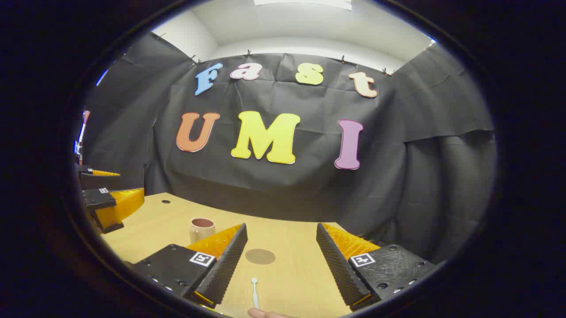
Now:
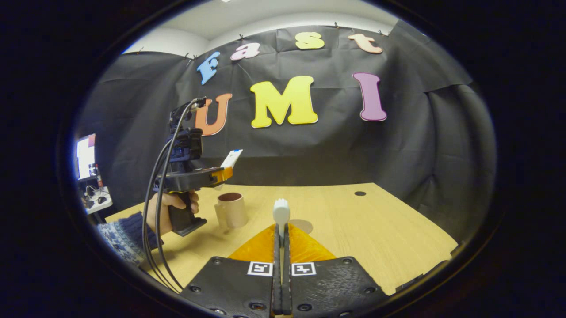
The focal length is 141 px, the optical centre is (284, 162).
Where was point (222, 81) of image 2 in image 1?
[215, 97]
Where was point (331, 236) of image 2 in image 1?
[289, 270]
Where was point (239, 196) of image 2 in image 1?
[212, 224]
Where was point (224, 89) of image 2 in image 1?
[214, 107]
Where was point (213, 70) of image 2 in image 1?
[210, 83]
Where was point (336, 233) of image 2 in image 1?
[294, 268]
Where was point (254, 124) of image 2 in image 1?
[233, 153]
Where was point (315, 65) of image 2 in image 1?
[306, 103]
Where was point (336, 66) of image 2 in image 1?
[326, 108]
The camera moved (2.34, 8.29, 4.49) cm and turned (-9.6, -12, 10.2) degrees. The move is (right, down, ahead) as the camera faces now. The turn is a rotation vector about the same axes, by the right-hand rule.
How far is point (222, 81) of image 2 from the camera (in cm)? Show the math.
In image 1: (215, 97)
Lens distortion: too large to triangulate
Depth ≈ 74.8 cm
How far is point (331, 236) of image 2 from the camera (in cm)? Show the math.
In image 1: (289, 270)
Lens distortion: too large to triangulate
Depth ≈ 29.0 cm
